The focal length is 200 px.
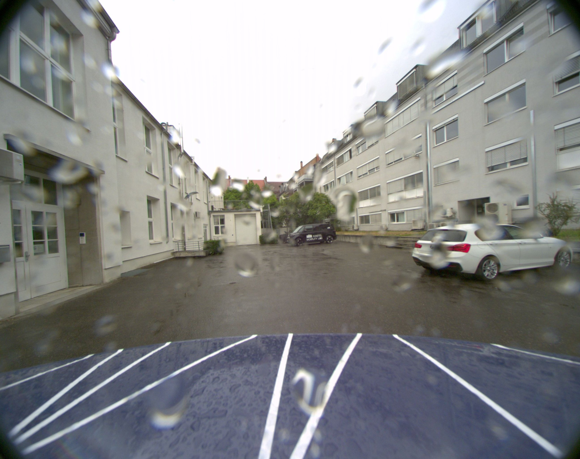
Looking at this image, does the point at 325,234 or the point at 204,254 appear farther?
the point at 325,234

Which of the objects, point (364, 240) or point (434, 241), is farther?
point (364, 240)

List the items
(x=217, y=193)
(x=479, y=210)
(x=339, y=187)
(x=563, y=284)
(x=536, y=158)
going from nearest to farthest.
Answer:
(x=563, y=284)
(x=536, y=158)
(x=479, y=210)
(x=217, y=193)
(x=339, y=187)

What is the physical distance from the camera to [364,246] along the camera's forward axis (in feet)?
49.4

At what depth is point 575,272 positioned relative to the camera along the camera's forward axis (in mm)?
5744

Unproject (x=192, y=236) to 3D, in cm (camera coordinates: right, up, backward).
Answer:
(-817, -39, -1687)

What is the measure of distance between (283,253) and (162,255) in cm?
719

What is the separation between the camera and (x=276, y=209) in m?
35.3

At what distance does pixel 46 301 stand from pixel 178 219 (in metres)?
9.27

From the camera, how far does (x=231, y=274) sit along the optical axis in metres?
8.01

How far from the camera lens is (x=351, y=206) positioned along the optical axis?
28.2 m

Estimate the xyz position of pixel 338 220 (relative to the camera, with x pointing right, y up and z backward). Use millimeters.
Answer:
(6649, 1520, -28673)

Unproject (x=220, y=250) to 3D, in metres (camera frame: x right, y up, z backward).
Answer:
(-4.68, -1.26, -13.49)

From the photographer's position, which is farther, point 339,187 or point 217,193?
point 339,187

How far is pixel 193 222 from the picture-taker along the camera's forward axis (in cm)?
1689

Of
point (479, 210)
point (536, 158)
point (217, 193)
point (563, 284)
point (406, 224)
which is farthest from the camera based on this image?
point (217, 193)

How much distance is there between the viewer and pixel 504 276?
16.8 feet

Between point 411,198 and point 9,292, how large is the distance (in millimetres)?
22509

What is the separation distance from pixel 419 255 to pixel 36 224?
439 inches

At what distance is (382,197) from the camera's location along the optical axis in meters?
22.0

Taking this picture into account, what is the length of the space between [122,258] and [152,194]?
406cm

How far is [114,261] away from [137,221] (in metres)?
3.01

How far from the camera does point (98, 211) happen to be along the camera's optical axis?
627 cm
